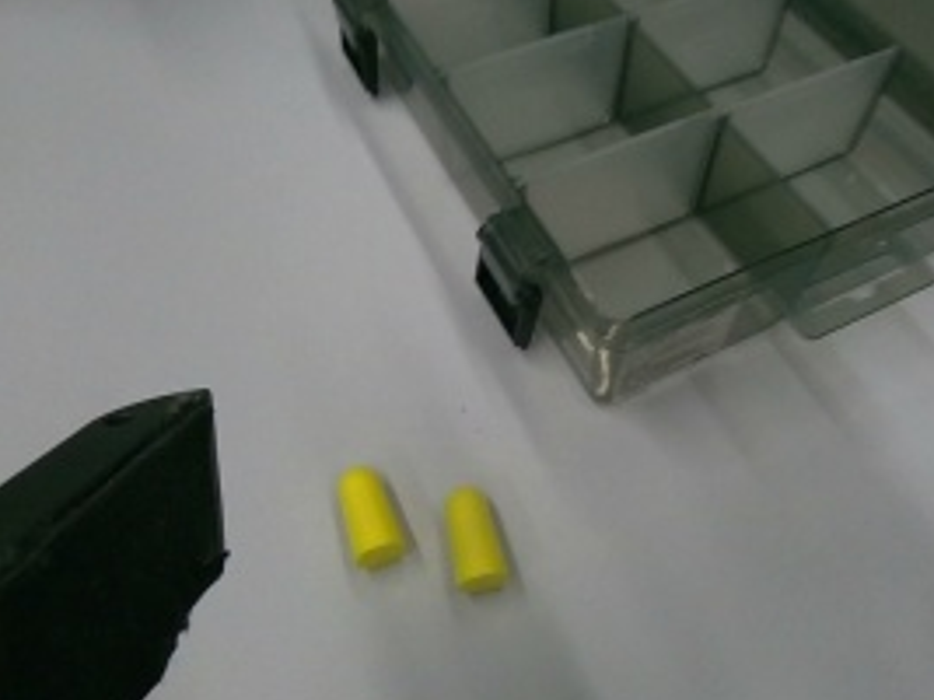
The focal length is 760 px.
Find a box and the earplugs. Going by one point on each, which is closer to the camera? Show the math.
Box: pixel (648, 166), depth ≈ 21.2 cm
Earplugs: pixel (372, 516), depth ≈ 18.0 cm
Comparison: 18.0 < 21.2
Answer: earplugs
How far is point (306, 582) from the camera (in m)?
0.182
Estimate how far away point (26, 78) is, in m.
0.279
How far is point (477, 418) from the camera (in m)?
0.206
